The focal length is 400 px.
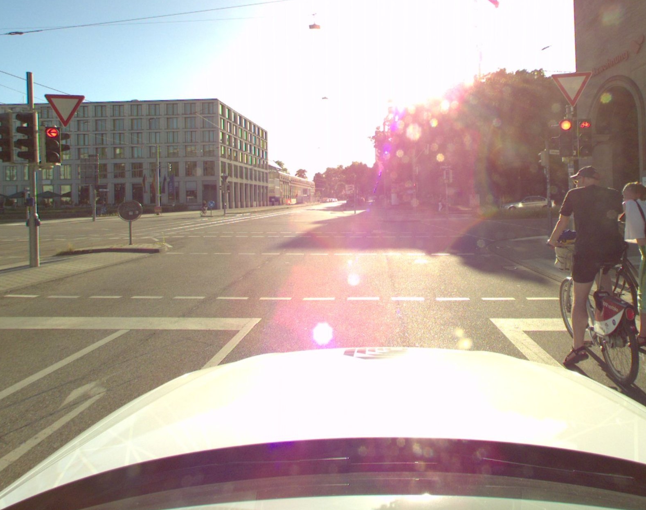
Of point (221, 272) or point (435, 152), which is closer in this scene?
point (221, 272)

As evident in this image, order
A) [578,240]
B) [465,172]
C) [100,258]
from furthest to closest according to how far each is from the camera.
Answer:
1. [465,172]
2. [100,258]
3. [578,240]

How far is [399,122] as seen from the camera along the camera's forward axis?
4595 cm

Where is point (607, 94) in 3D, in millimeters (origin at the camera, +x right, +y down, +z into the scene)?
(9163, -5031, 11203)

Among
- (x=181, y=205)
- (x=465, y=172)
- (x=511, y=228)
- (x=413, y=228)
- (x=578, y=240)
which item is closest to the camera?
(x=578, y=240)

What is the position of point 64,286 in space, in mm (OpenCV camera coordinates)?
(-4631, 499, 8004)

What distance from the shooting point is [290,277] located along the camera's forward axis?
26.6 ft

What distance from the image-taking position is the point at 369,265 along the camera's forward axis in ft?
31.1

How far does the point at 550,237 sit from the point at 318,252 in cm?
848

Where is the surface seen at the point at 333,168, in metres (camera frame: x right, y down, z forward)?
(2.36, -17.22, 78.55)

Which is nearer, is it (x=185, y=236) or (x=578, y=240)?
(x=578, y=240)

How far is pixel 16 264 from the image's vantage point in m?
11.1

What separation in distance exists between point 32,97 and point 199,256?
5221 mm

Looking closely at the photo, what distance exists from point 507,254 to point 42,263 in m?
11.8

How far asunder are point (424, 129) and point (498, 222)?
27130mm

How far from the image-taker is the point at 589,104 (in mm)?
12061

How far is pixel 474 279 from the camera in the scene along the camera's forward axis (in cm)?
763

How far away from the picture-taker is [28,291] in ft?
24.9

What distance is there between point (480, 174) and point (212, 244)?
34930 mm

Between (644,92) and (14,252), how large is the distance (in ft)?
65.2

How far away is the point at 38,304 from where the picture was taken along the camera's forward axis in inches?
269

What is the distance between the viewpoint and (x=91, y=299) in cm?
695
